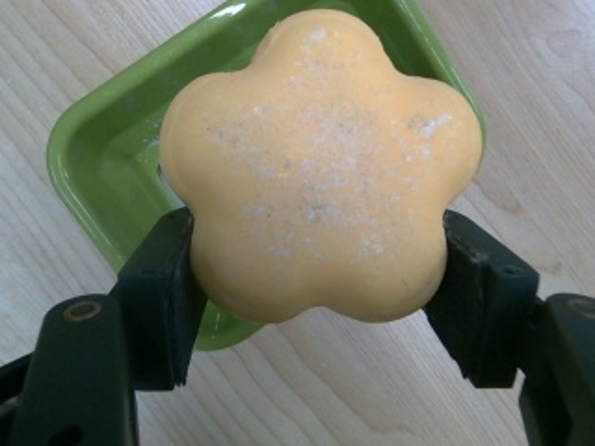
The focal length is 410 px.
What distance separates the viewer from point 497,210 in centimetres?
17.2

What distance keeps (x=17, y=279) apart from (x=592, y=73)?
0.251m

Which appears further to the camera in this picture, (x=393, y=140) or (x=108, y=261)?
(x=108, y=261)

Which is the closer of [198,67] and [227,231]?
[227,231]

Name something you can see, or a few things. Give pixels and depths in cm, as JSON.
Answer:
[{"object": "flower-shaped soap", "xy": [320, 168], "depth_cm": 6.9}]

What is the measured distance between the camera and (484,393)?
0.559ft

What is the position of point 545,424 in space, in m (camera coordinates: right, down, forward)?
(0.039, 0.032, 0.064)

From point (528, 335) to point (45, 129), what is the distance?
0.170 m

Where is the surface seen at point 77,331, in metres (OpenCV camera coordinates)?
(-0.033, 0.017, 0.060)

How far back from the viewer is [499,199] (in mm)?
172

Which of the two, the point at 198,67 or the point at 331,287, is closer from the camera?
the point at 331,287

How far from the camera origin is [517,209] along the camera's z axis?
17.3cm

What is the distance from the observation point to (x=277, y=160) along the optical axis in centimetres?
6.8

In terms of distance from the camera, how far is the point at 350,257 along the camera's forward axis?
71mm

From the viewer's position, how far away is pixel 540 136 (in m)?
0.172

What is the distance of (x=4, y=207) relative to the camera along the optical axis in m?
0.154

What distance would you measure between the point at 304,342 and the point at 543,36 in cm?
16.2

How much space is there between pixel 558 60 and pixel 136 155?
17.5 cm
